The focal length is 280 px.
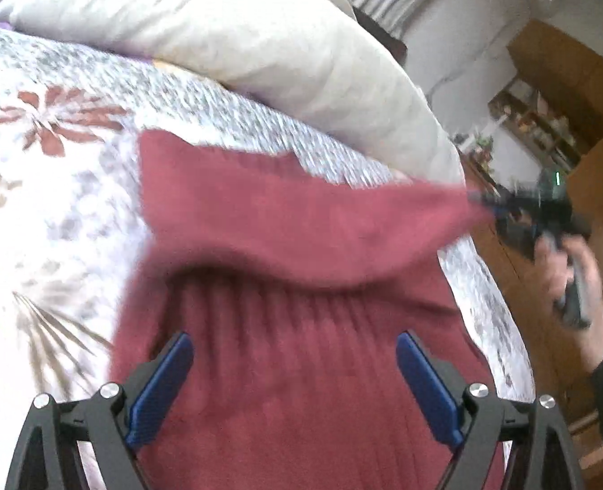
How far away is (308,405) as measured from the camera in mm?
168

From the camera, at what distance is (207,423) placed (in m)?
0.122

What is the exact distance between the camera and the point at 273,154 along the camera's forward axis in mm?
414

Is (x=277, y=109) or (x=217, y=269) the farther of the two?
(x=277, y=109)

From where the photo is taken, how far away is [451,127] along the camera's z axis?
2.195 meters

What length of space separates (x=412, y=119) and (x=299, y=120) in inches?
12.48

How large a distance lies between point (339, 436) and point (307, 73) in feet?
1.911

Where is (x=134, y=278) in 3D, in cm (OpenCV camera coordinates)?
(-10.4, 1.9, 14.9)

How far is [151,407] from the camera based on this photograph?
6.6 cm

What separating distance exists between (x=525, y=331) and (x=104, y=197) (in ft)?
6.381

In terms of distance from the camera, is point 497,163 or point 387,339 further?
point 497,163

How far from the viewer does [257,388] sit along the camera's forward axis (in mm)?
155

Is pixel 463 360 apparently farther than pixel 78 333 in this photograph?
Yes

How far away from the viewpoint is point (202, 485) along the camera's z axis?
0.094 m

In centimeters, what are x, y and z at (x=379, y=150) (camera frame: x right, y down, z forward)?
(21.0, -25.7, 69.6)

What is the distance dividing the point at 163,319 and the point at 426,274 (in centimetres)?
38.7

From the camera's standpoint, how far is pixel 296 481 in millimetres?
122

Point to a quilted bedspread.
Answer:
(25, 237)
